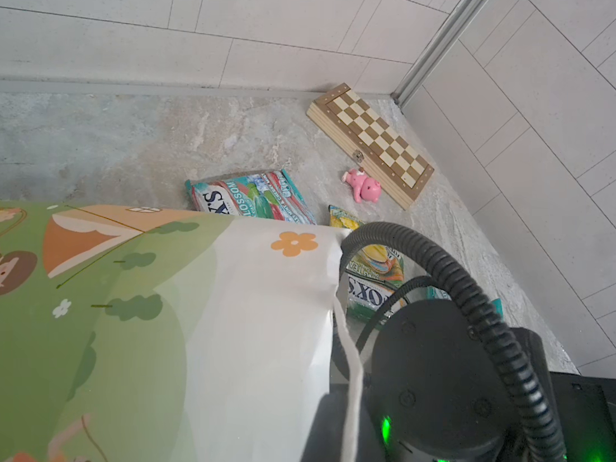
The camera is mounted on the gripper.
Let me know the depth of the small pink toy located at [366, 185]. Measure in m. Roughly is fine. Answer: Estimated at 0.62 metres.
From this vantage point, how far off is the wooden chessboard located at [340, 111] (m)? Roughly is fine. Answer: It's roughly 0.68 metres from the lens.
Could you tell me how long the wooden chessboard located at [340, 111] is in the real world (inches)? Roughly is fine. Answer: That's around 10 inches.
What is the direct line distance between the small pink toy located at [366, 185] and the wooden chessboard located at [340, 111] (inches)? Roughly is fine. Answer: Best guess: 6 inches.
